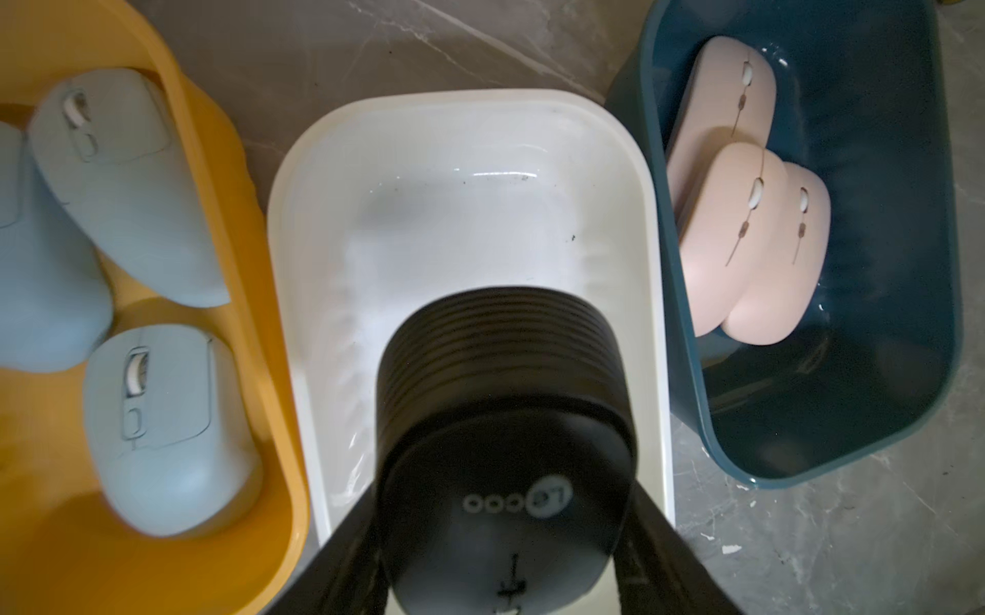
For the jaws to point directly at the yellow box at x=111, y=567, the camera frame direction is down.
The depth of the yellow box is 18.8 cm.
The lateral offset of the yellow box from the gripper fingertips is 21.1 cm to the left.
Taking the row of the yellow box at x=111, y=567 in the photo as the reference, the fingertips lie above it.
